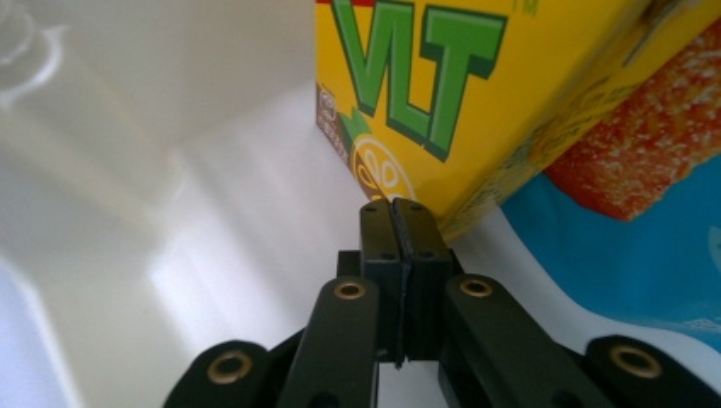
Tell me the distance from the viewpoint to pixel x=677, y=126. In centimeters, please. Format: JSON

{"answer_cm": 7.5}

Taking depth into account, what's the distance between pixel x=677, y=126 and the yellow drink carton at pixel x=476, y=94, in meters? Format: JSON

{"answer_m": 0.047}

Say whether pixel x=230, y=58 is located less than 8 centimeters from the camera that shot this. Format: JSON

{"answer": false}

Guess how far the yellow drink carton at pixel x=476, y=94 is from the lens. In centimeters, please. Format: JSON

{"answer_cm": 6.3}

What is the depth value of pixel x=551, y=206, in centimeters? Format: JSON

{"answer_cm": 11.3}

